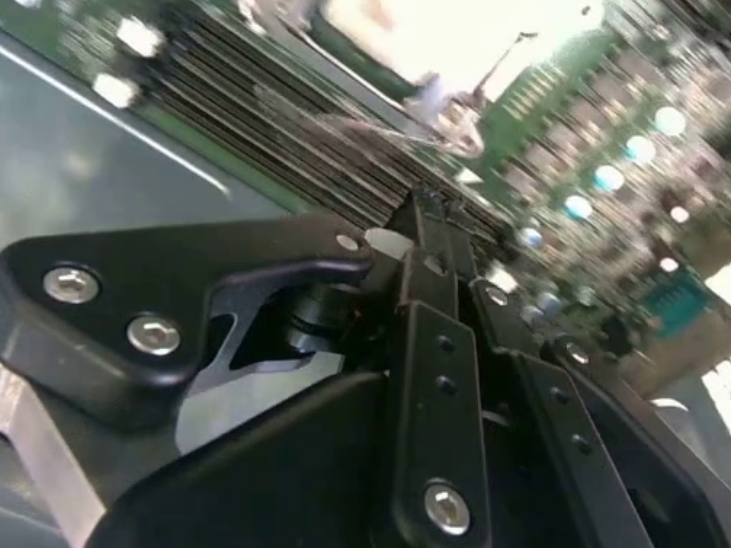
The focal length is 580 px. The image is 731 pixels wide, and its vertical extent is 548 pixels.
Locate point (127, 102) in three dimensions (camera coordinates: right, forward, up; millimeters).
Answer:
(-78, 189, 56)

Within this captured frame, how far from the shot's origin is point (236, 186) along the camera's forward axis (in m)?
0.216

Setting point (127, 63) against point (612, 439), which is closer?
point (612, 439)

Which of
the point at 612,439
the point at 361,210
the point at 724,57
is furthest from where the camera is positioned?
the point at 361,210

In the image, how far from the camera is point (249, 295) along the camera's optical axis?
0.093 metres

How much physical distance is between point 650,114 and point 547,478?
0.507 feet

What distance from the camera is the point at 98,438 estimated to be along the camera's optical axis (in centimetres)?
6.8

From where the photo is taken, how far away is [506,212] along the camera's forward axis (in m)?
0.216

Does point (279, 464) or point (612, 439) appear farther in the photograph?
point (612, 439)

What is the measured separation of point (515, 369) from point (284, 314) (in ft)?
0.141

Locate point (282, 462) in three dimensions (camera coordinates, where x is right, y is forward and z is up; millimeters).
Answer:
(-9, 67, -22)

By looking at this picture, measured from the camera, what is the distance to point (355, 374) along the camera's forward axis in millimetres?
87

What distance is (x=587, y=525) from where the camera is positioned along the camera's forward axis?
6.8 centimetres

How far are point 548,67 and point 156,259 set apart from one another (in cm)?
14.9

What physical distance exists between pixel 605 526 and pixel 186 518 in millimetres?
48

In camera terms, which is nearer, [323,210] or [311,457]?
[311,457]

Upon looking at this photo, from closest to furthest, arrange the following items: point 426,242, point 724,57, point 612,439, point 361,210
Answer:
point 612,439 < point 426,242 < point 724,57 < point 361,210

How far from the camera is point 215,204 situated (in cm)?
20.7

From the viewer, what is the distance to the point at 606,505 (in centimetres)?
7.2

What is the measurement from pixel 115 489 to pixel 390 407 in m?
0.034

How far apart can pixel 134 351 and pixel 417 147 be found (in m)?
0.152

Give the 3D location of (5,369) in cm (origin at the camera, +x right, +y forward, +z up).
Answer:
(-4.3, 7.1, -1.1)

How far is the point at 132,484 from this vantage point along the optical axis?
0.065 m
